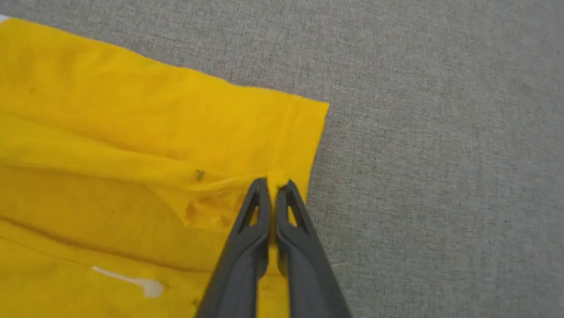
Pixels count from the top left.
How far is the surface at (88, 44) from me, looking through this camera? Reply in plain English.
The surface at (88, 44) sits 5.1 inches from the camera.
The surface at (433, 148): how much farther than the surface at (257, 245)? Reply in plain English.
The front-to-back separation from the surface at (257, 245) back to the surface at (433, 148) is 3.5 inches.
What is the distance between the surface at (433, 148) and the surface at (88, 44), measured point to point? Reply in plain English.
The real-world distance between the surface at (433, 148) and the surface at (88, 44) is approximately 6.9 inches.
